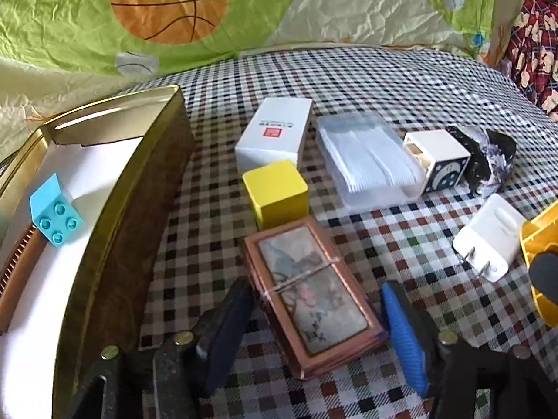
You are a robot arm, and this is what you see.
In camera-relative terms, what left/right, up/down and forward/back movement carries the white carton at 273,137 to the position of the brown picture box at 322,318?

right by 29 millimeters, down by 92 millimeters and back by 62 millimeters

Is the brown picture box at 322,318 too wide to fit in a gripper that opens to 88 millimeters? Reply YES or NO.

NO

